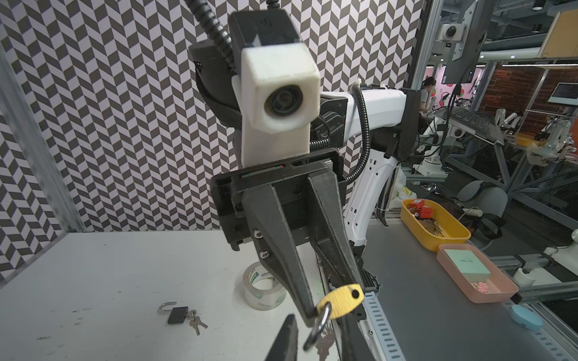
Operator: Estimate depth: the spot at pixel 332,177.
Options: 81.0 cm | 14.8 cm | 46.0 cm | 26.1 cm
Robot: 14.8 cm
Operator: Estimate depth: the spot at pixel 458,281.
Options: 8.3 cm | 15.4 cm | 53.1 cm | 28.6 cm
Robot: 53.1 cm
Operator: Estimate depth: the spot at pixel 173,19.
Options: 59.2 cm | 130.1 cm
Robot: 59.2 cm
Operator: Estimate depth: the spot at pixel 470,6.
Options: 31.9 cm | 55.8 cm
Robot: 55.8 cm
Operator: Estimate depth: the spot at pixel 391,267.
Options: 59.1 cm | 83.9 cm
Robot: 59.1 cm
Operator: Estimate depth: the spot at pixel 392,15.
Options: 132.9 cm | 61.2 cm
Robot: 61.2 cm
